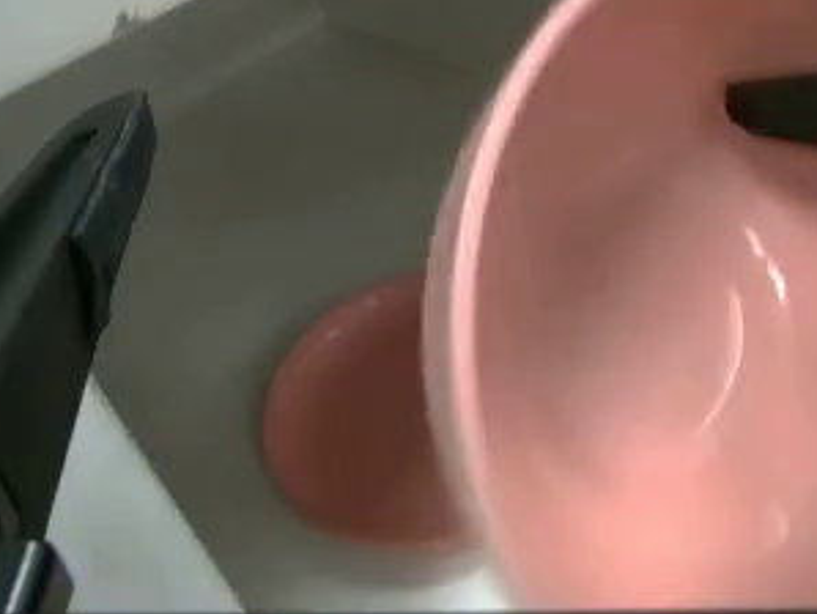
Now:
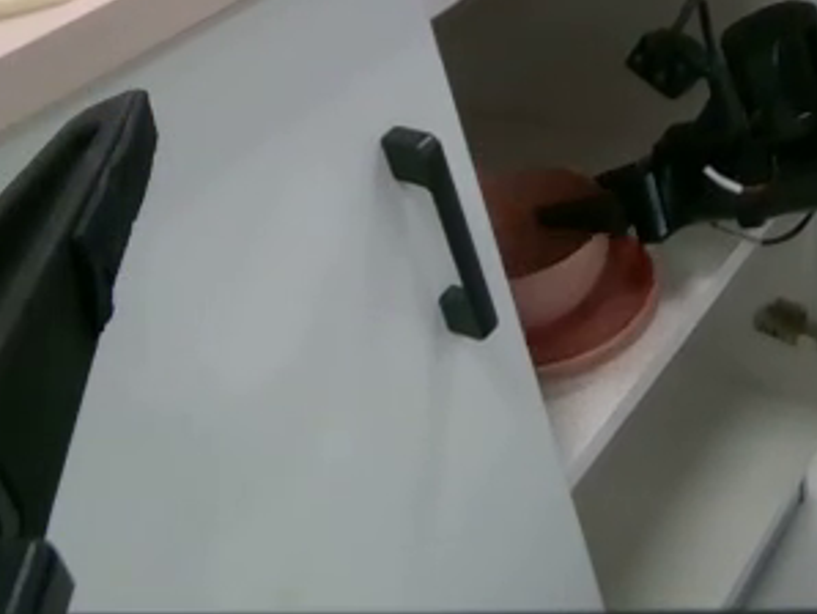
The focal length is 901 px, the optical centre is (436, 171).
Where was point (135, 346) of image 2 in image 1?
out of view
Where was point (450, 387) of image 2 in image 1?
out of view
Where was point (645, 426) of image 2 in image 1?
hidden
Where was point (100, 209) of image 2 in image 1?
on the gripper
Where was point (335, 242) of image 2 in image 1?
out of view
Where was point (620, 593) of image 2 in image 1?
out of view
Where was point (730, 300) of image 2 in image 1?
hidden
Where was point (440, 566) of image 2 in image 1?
out of view
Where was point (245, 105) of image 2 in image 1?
out of view
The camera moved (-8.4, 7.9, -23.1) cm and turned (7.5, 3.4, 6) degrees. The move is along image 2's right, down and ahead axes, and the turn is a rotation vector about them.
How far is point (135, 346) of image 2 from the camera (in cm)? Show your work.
In image 1: out of view, so can't triangulate
Depth by eye ≈ 28.4 cm
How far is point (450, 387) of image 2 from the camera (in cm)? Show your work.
In image 1: out of view, so can't triangulate
Depth by eye ≈ 40.3 cm
